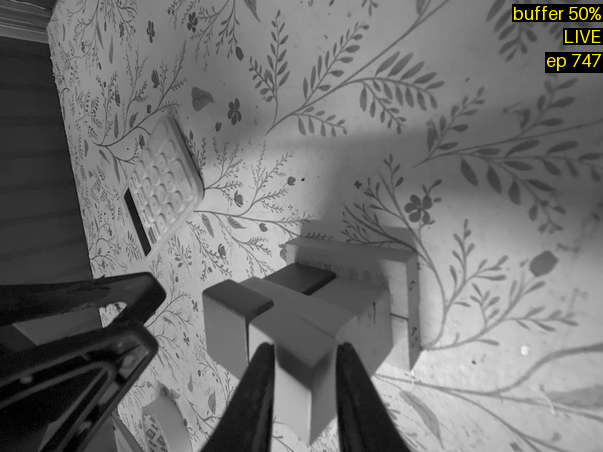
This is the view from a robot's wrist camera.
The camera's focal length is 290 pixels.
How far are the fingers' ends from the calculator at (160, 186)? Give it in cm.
23.5 cm.
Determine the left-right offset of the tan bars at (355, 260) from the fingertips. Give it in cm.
Right by 2.6 cm.
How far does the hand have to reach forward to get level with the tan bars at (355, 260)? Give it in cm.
5.4 cm.
